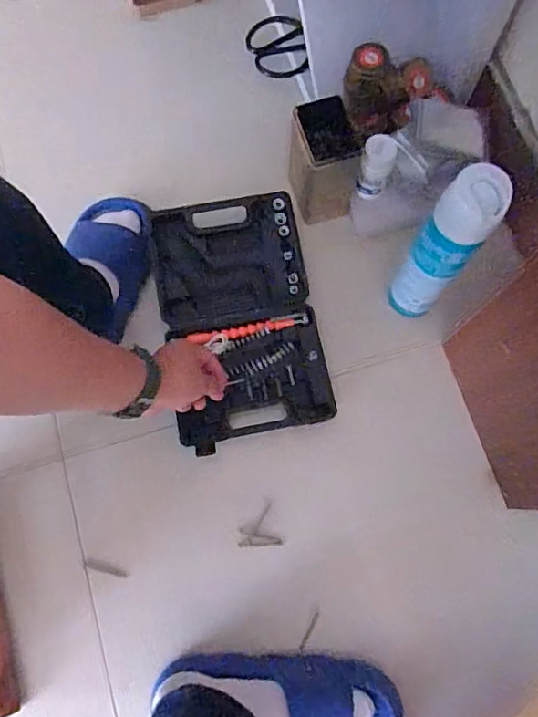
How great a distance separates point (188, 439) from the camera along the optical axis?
684mm

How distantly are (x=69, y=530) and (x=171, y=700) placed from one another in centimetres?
25.2

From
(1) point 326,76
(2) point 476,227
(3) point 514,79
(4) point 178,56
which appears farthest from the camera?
(4) point 178,56

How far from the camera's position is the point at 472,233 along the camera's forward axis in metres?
0.529

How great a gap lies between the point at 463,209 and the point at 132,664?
2.149 feet

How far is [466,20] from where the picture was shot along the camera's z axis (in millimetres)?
670

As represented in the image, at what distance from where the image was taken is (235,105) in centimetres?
85.9

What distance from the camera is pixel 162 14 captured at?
88.6cm

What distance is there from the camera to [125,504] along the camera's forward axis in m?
0.716

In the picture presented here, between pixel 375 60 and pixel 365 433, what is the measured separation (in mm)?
491

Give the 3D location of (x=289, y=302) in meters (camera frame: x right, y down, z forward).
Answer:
(0.029, -0.079, 0.743)

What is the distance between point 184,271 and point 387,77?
37.8cm

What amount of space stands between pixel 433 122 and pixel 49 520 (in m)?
0.751

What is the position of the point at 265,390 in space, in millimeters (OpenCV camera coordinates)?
(-4, 44, 716)

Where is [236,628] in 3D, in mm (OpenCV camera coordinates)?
(-42, 354, 695)

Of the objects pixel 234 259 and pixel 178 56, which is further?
pixel 178 56

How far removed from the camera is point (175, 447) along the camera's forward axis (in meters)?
0.727

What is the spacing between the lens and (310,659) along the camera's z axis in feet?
2.091

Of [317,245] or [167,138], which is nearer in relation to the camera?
[317,245]

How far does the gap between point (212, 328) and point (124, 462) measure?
21.8 cm

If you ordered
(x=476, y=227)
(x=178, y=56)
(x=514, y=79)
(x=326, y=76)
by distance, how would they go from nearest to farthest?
1. (x=476, y=227)
2. (x=514, y=79)
3. (x=326, y=76)
4. (x=178, y=56)

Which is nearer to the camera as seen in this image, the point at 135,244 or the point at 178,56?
the point at 135,244

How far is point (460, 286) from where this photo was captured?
2.487ft
